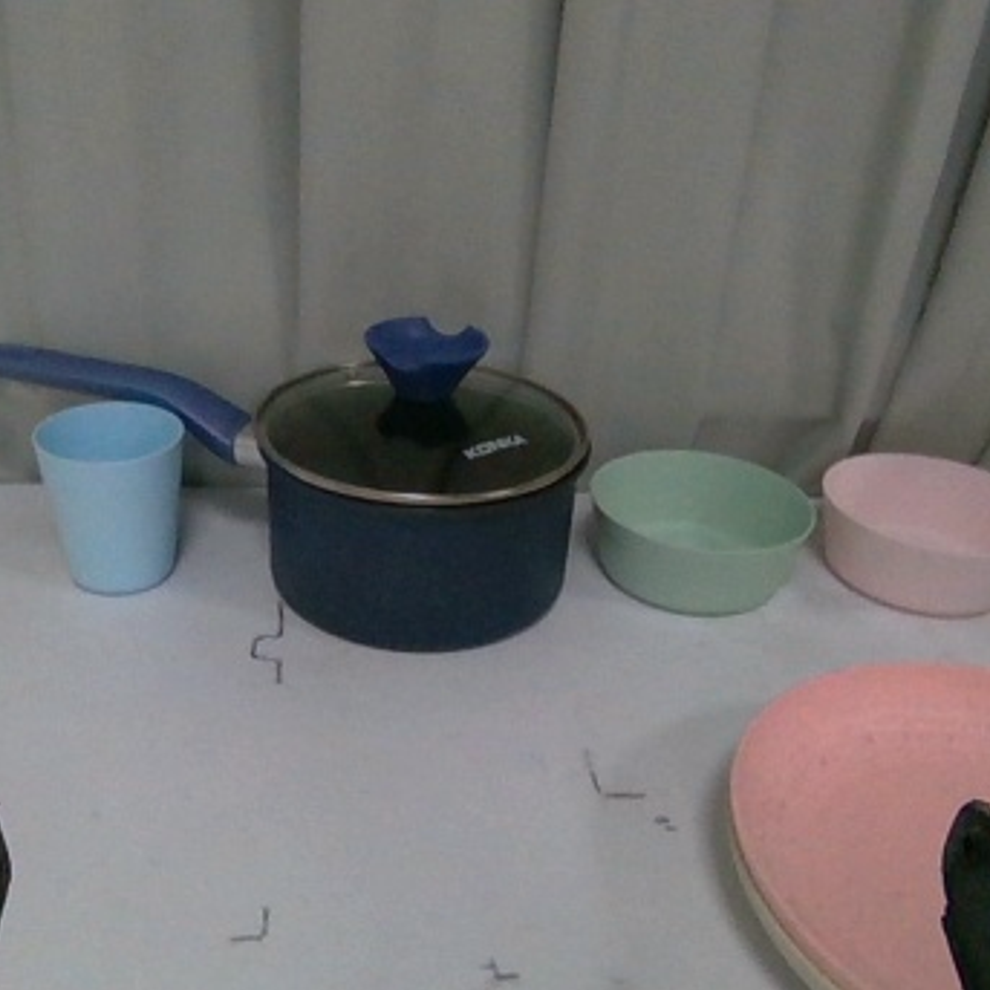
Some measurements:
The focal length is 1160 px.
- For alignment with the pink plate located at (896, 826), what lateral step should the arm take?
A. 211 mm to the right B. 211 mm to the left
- A. 211 mm to the right
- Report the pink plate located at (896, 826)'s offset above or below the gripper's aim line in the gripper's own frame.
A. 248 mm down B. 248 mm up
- A. 248 mm down
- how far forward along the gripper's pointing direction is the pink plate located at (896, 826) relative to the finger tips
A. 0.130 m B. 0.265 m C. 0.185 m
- B. 0.265 m
